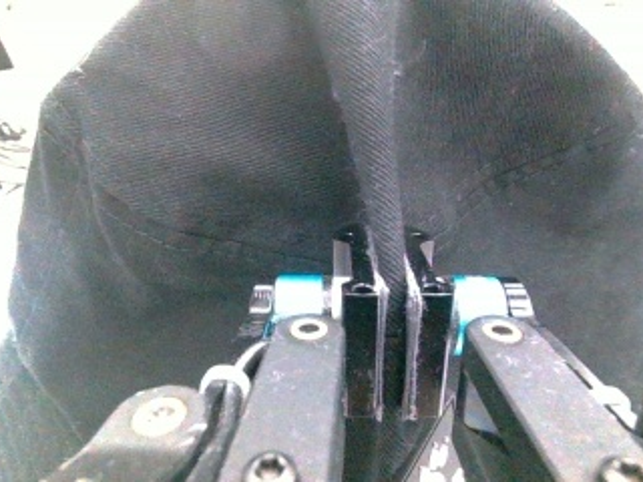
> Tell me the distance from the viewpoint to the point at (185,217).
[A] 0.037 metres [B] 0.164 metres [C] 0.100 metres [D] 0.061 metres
[C]
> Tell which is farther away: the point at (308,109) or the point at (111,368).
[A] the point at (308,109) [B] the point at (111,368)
[B]
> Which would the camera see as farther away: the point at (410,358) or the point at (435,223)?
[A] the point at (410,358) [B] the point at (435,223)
[B]
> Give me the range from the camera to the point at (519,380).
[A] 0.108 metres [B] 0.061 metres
[B]
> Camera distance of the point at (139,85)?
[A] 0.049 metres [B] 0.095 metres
[B]
